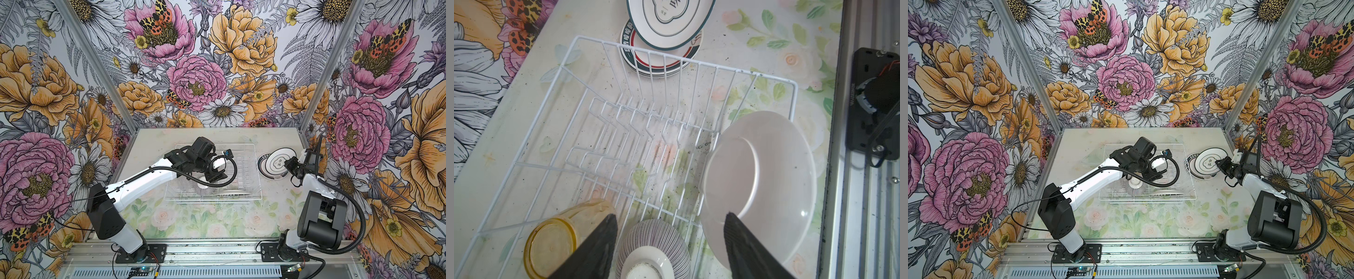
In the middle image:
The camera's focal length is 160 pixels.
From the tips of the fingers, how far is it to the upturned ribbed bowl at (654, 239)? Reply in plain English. It's 14.8 cm.
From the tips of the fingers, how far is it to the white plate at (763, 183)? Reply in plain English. It's 10.2 cm.
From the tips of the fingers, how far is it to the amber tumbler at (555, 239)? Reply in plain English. It's 17.0 cm.
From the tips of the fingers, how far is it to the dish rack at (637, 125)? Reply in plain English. It's 25.1 cm.
